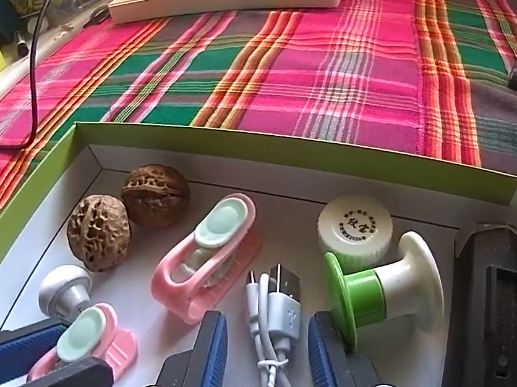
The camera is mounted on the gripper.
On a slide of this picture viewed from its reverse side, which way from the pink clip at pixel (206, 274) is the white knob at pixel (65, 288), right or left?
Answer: Right
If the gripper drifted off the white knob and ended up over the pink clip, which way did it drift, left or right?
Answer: Right
